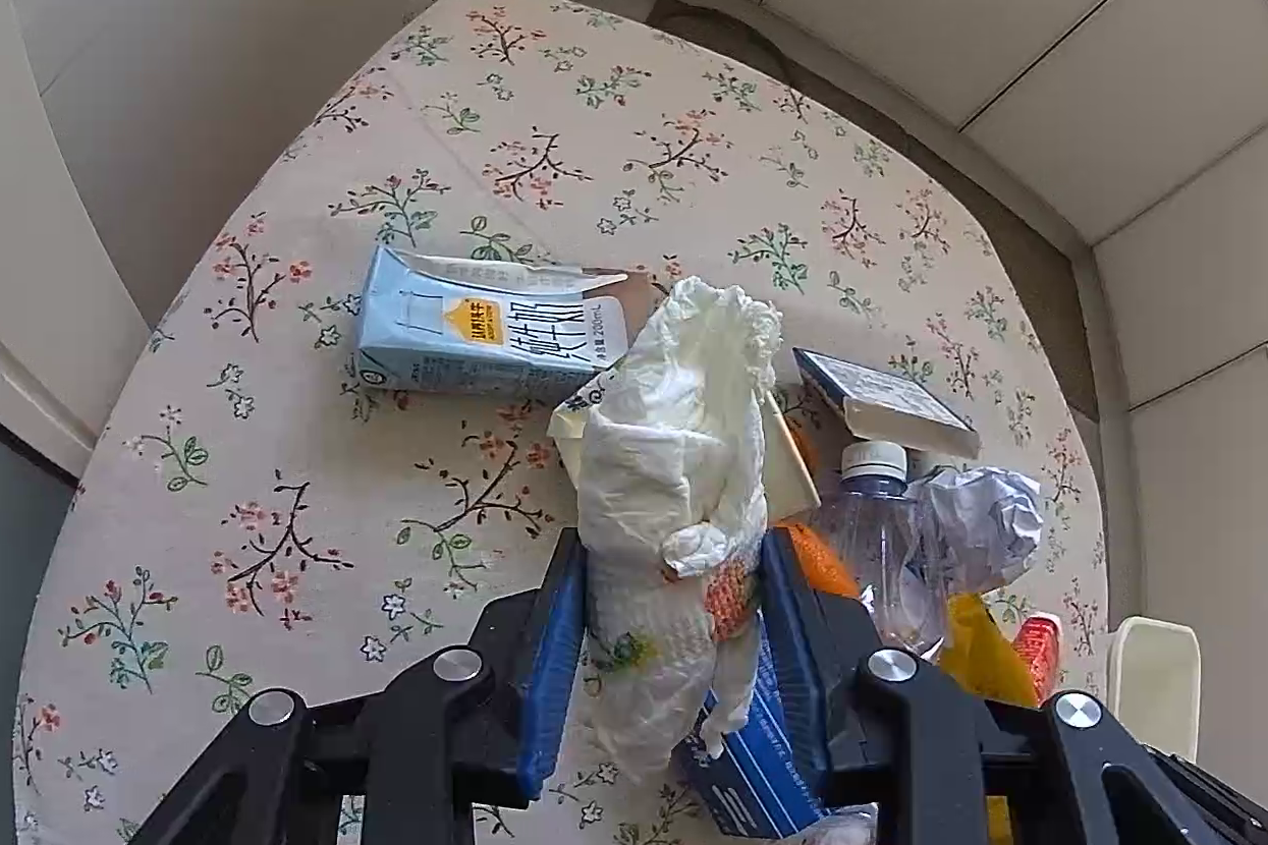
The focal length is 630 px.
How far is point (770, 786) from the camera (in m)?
0.17
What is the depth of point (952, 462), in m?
0.36
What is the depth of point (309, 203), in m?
0.24
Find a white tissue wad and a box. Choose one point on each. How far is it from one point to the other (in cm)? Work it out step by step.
White tissue wad: pixel (670, 475), depth ≈ 10.1 cm
Box: pixel (750, 788), depth ≈ 17.2 cm
Gap in the image plane ≈ 11.6 cm
Depth gap = 17.2 - 10.1 = 7.1 cm
Distance = √(gap in the image plane² + depth gap²) = √(11.6² + 7.1²) = 13.6 cm
